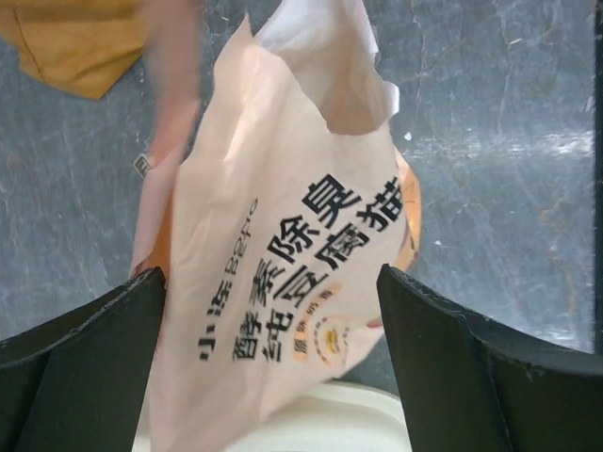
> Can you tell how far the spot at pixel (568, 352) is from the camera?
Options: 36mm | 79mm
79mm
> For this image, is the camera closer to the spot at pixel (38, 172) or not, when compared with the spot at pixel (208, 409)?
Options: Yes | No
No
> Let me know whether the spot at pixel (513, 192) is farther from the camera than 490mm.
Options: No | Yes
No
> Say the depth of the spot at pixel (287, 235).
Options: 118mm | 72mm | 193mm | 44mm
193mm
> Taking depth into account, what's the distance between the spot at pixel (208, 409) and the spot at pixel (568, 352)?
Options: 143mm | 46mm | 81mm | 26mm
143mm
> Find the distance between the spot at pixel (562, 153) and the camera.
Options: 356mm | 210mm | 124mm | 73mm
356mm
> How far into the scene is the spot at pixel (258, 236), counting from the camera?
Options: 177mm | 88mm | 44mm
177mm
